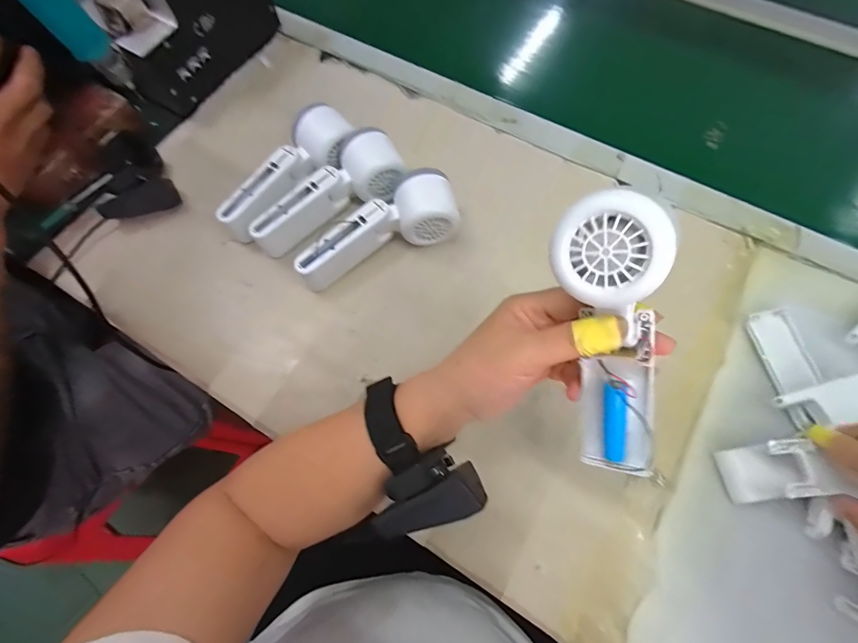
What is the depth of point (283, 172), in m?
0.394
